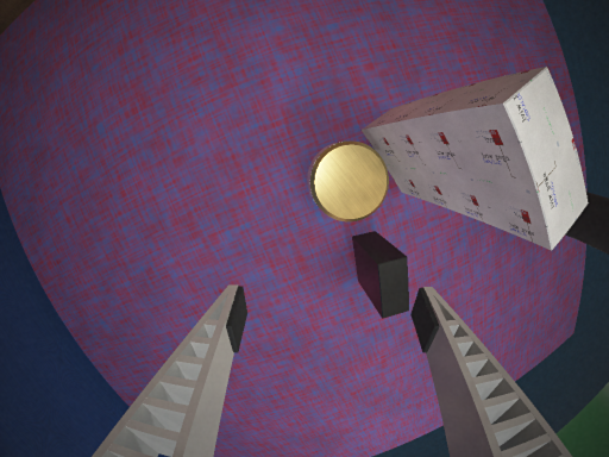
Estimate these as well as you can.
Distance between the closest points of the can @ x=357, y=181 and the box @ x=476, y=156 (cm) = 0.7
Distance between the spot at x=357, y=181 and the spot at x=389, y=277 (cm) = 10.2
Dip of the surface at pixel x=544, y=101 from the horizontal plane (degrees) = 0
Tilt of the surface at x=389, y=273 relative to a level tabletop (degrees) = 0
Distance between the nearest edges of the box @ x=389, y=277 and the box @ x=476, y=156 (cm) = 5.7
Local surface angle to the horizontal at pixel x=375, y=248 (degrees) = 90
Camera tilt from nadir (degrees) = 16
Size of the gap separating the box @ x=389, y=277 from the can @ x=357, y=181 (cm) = 2.6
